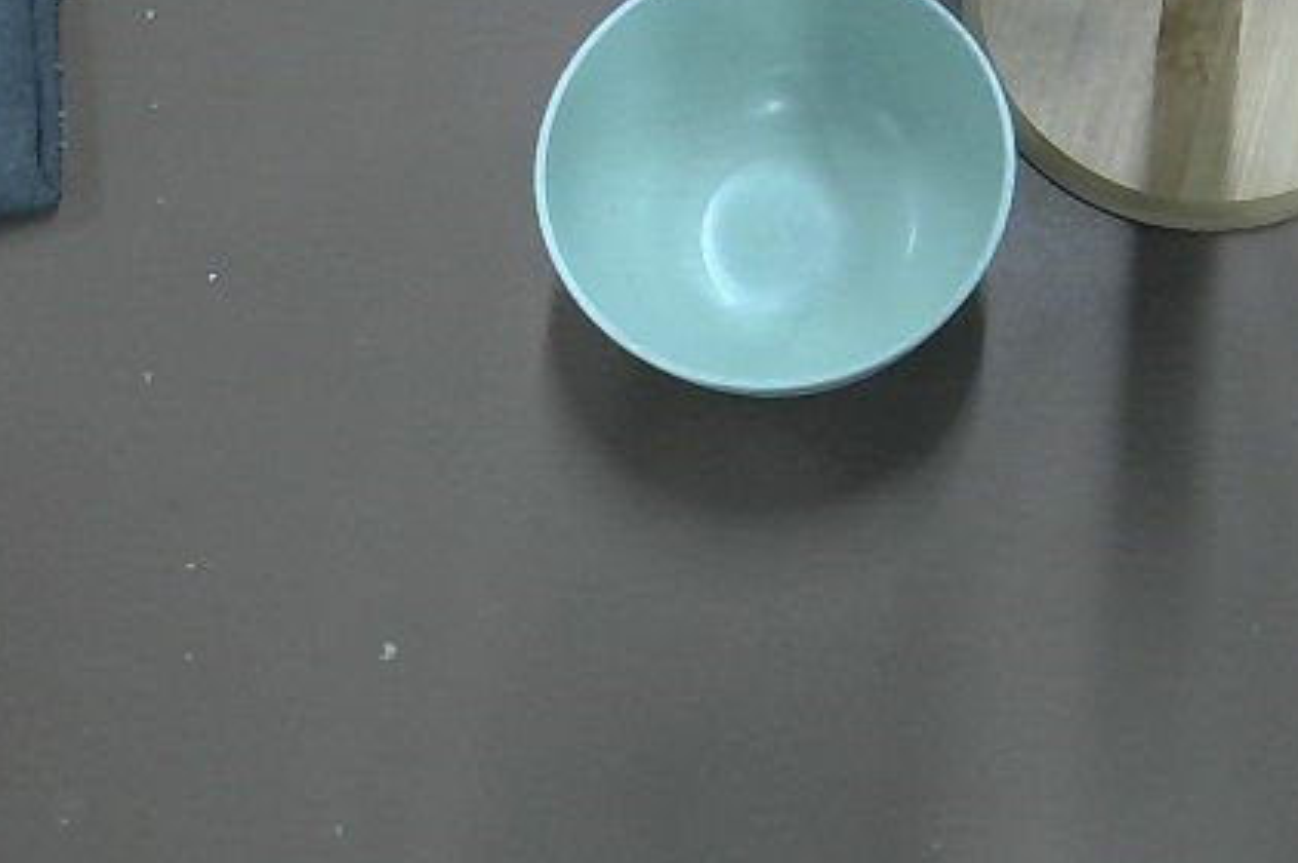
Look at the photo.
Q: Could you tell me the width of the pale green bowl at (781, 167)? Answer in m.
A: 0.131
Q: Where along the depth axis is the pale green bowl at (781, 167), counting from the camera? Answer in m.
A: 0.442
